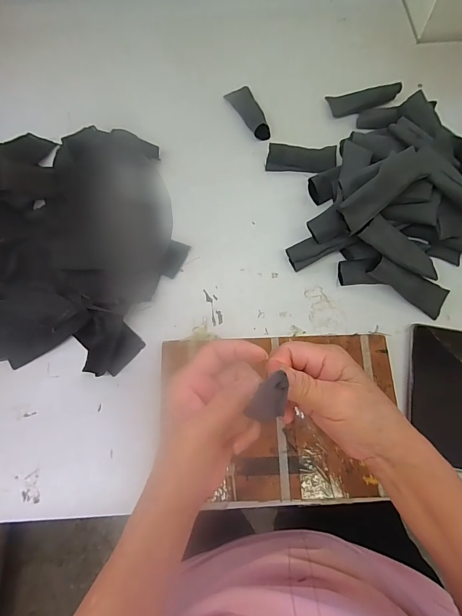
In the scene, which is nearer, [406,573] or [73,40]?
[406,573]

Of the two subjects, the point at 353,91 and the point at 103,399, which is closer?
the point at 103,399

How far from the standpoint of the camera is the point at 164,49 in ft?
2.06

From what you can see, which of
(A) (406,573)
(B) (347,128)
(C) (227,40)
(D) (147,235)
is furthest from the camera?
(C) (227,40)

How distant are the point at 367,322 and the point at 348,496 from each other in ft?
0.66

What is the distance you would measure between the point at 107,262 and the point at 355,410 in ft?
1.16

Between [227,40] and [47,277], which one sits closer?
[47,277]

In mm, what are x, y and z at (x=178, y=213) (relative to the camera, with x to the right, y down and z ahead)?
(-75, -135, 500)

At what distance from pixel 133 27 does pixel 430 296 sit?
0.71m

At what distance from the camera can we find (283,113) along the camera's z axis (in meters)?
0.56

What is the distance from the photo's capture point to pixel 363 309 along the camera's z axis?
0.45m

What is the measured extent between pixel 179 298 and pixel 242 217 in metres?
0.15

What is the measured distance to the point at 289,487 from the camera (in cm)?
37.7

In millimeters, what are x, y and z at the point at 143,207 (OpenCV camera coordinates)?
(-125, -143, 499)

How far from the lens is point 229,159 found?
1.771 feet

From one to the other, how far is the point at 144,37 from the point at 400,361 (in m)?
0.71

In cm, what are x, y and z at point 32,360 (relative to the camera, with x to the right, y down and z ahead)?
(-24.6, 6.5, 43.4)

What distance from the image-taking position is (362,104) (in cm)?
54.4

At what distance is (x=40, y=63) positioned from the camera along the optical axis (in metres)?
0.64

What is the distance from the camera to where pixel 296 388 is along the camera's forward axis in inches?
9.84

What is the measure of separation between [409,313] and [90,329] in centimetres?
40.3

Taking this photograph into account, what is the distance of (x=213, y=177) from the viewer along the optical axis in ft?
1.74

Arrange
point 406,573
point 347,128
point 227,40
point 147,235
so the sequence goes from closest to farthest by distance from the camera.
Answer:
1. point 406,573
2. point 147,235
3. point 347,128
4. point 227,40
